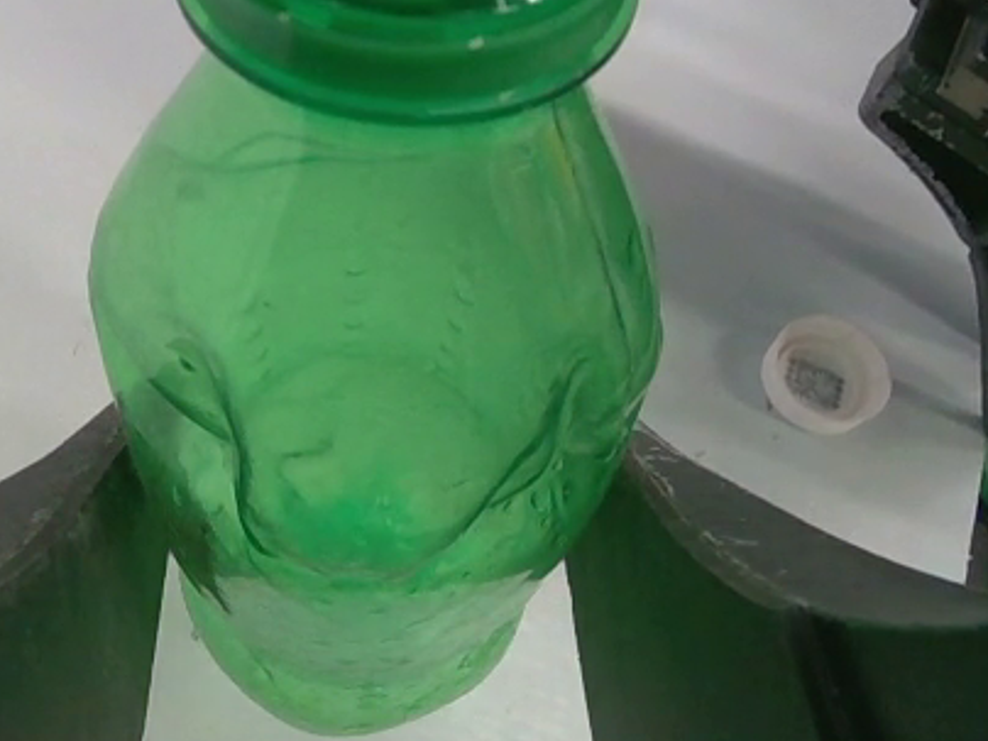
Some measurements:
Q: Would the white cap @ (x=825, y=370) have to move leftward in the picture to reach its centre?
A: Yes.
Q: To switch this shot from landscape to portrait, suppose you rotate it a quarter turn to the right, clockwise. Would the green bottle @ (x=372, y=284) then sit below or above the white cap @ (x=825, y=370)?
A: Above.
